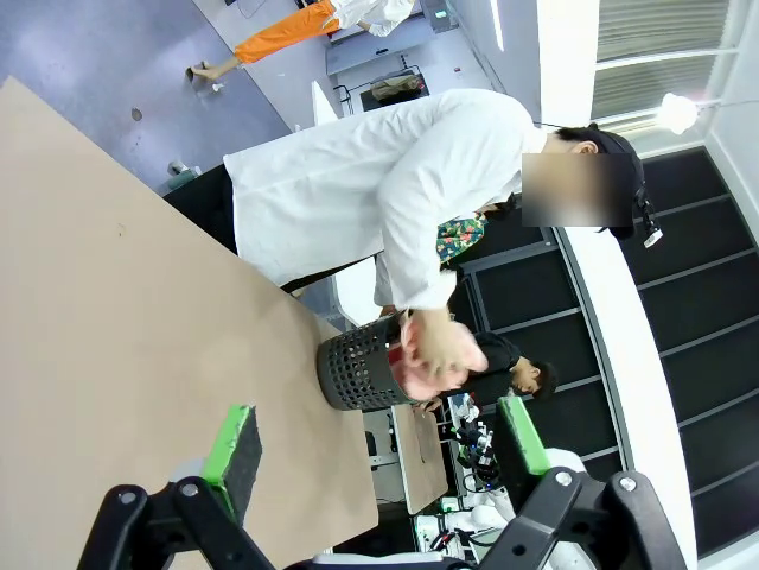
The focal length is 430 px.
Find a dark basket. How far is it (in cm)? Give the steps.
Pixel: (354, 373)
Opposite edges: (355, 329), (368, 410)
Span in the image = √((368 - 355)² + (410 - 329)²) = 82 px
Physical span ≈ 20.4 cm
Distance from the camera = focal length · physical span / span in the image = 430 · 20.4 / 82 = 107.0 cm
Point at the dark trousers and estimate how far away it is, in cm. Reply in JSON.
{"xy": [204, 198], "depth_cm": 88.6}
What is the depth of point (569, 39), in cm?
263.5
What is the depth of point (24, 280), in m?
0.346
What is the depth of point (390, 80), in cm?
511.3
